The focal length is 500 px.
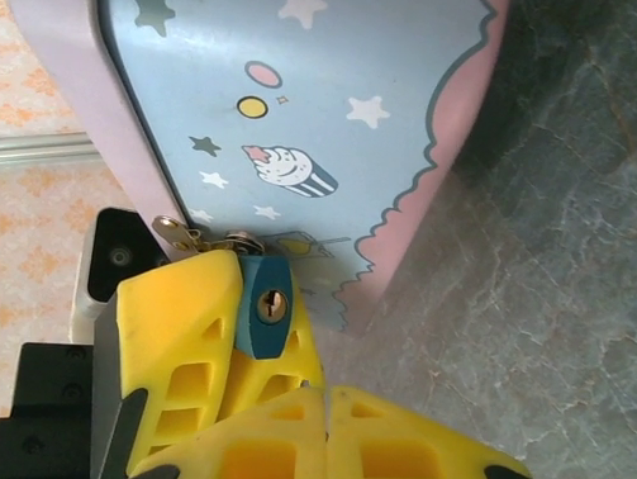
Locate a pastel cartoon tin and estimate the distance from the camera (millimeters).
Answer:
(300, 76), 78 millimeters

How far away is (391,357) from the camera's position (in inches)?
13.48

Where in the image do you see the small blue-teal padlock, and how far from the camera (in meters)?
(262, 308), 0.121 meters

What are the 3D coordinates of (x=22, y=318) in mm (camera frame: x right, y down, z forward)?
(-428, 114, 724)

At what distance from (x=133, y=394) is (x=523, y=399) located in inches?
6.28

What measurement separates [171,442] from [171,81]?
0.090 metres

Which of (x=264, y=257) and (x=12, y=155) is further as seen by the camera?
(x=12, y=155)

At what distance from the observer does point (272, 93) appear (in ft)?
0.269

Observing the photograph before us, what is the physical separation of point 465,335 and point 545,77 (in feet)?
0.421

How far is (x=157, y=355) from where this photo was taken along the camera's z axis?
4.60 inches

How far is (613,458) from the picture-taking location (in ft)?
0.534

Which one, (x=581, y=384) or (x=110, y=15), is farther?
(x=581, y=384)

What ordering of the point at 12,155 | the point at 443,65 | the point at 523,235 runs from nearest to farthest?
the point at 443,65, the point at 523,235, the point at 12,155

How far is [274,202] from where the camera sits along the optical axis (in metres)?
0.113

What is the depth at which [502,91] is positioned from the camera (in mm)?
191

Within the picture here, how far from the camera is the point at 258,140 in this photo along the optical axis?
0.308ft

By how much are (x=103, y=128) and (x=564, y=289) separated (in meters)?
0.156

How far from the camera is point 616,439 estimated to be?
16.0cm

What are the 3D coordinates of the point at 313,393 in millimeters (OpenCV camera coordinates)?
(-1, 27, 87)
